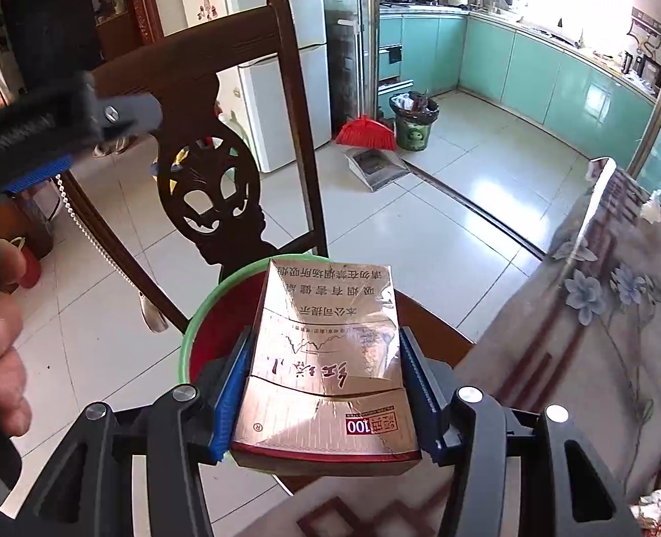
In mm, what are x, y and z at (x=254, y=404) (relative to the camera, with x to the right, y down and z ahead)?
(-22, 41, 85)

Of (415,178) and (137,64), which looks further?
(415,178)

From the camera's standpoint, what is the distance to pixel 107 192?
1649 mm

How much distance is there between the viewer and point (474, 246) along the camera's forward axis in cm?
123.7

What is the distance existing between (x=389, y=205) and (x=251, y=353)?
53.96 inches

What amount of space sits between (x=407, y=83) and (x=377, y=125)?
0.669 meters

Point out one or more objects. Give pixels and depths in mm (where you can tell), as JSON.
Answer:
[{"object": "copper-coloured carton", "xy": [325, 357], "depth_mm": 100}, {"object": "patterned table", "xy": [604, 322]}]

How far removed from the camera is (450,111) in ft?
6.555

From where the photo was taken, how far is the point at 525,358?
212 millimetres

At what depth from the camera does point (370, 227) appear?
1328mm

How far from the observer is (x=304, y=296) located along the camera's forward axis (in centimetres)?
11.8

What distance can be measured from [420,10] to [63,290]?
2681 mm

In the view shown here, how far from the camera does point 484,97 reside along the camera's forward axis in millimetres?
2118

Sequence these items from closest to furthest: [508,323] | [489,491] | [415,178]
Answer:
[489,491] → [508,323] → [415,178]

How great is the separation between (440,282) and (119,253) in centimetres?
106.5

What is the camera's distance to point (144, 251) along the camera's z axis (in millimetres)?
1320

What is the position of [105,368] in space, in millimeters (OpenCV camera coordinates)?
(-900, 409, 965)

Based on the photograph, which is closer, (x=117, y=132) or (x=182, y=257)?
(x=117, y=132)
